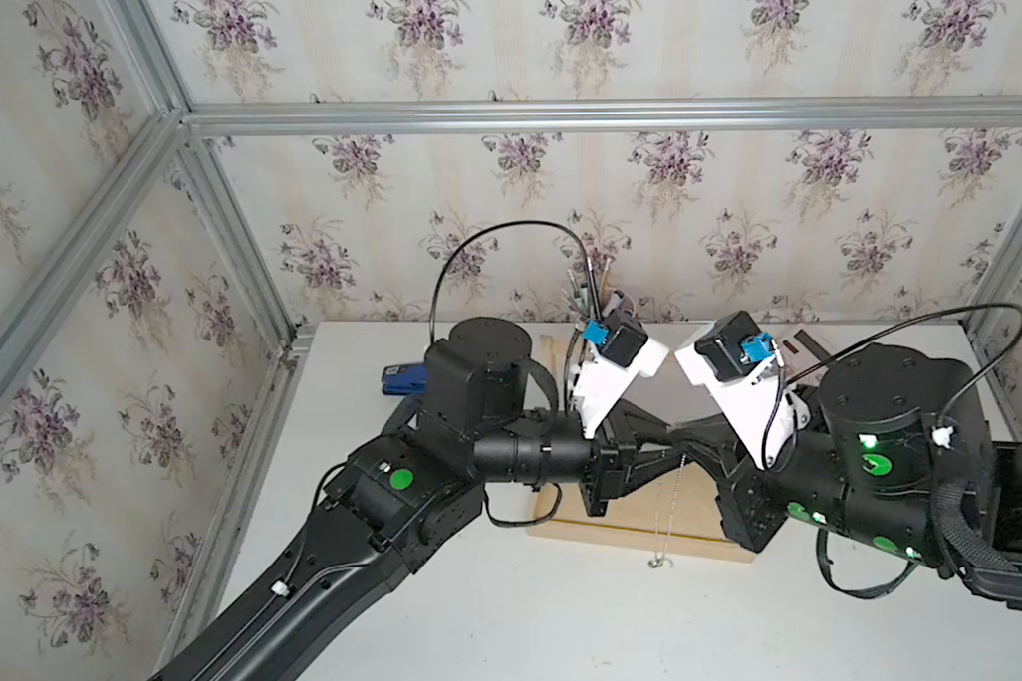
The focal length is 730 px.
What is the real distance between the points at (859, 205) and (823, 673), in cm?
67.9
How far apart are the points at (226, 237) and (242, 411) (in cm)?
27.0
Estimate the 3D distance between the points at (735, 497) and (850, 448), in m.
0.096
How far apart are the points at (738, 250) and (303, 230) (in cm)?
68.0
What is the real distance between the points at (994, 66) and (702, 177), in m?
0.401
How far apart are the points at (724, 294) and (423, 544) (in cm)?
86.0
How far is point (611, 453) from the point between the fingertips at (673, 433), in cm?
5.2
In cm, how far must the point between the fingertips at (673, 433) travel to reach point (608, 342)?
8.5
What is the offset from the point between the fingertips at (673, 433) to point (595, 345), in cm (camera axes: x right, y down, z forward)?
-5.8, -6.5, -0.6
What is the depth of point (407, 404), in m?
0.520
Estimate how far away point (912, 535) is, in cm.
38.4
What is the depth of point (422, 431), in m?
0.513
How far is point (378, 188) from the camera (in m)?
1.067
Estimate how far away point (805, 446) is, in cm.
44.2
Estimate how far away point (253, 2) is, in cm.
86.6
